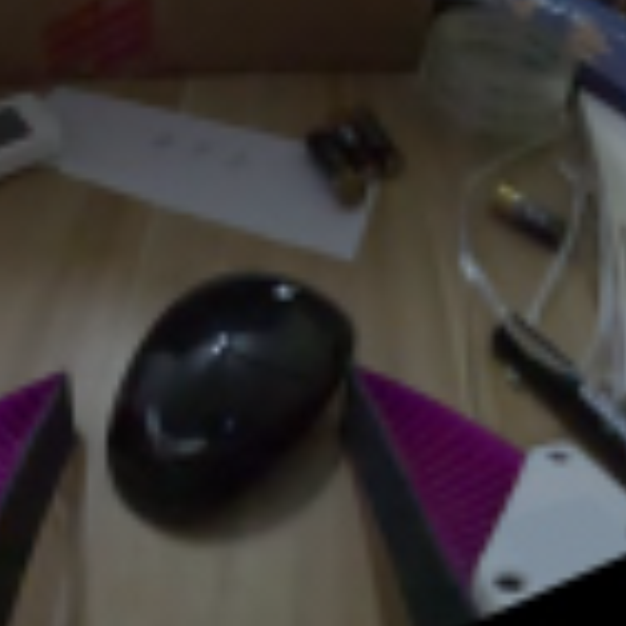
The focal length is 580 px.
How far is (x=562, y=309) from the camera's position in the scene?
0.260 metres

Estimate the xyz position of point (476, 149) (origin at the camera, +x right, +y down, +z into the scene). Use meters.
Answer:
(0.101, -0.092, 0.333)

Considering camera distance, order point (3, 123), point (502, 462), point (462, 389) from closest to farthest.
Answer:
point (502, 462) → point (462, 389) → point (3, 123)

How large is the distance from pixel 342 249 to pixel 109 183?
125 millimetres

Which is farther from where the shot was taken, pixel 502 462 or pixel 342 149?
pixel 342 149

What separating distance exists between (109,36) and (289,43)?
11.8cm

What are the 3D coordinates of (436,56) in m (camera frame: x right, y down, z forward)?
(0.083, -0.154, 0.336)

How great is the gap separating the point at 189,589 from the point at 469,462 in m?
0.105

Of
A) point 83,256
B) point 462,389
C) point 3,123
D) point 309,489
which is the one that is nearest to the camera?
point 309,489

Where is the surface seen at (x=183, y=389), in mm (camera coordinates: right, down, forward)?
(-36, 23, 166)

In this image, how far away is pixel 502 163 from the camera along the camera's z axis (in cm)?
32.6

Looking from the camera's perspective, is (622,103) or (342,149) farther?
(622,103)

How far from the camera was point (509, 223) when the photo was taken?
0.295m

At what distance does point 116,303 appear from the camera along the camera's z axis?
24.0cm

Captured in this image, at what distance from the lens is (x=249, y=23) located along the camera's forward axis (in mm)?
331

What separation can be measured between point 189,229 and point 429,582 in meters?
0.214

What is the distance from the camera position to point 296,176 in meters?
0.302

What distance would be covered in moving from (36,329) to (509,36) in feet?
1.066

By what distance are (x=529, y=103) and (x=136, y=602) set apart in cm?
31.9

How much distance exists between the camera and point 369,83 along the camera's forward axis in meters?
0.370

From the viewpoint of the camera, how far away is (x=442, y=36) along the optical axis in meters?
0.326

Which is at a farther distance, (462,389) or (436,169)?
(436,169)

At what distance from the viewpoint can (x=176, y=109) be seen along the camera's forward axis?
331mm
